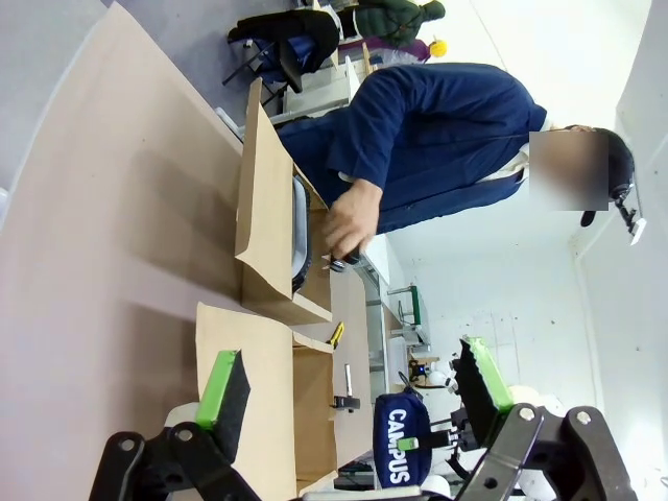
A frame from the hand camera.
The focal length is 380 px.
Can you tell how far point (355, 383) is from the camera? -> 41.5 in.
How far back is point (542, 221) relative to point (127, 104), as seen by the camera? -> 123.5 in.
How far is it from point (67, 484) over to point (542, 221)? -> 161.2 in.
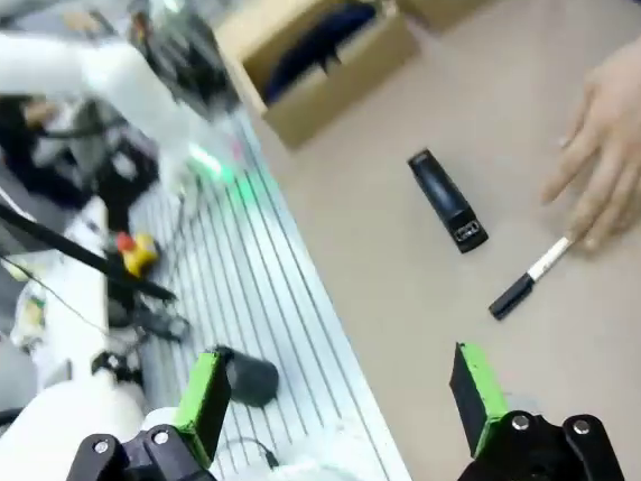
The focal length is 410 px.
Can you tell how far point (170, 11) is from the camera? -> 79.6 in.
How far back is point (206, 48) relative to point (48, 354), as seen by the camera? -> 57.6 in.
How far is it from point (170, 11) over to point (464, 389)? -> 99.9 in.
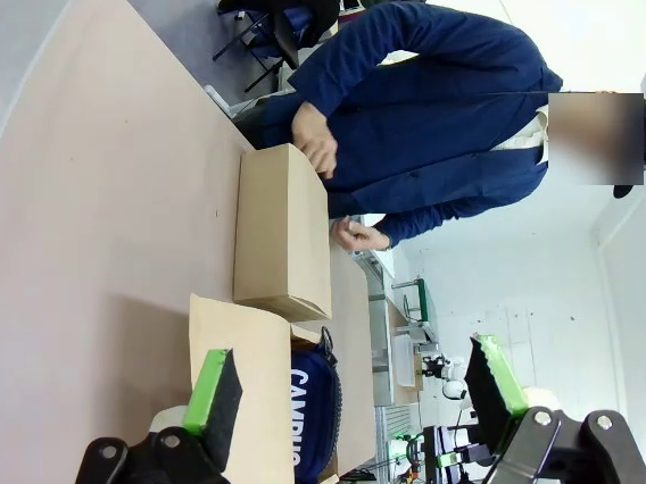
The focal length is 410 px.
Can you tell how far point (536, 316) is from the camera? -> 137.7 in.
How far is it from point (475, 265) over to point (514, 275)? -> 16.5 in.
